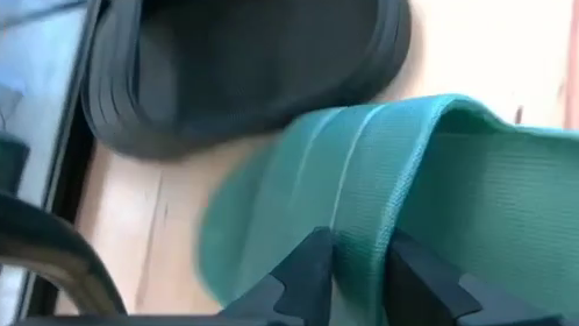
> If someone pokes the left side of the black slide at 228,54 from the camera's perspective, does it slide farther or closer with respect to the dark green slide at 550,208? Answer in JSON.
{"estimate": "closer"}
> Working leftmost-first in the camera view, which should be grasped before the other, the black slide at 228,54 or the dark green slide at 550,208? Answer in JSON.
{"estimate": "the black slide"}
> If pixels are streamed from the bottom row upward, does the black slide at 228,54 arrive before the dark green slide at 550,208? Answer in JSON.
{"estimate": "no"}
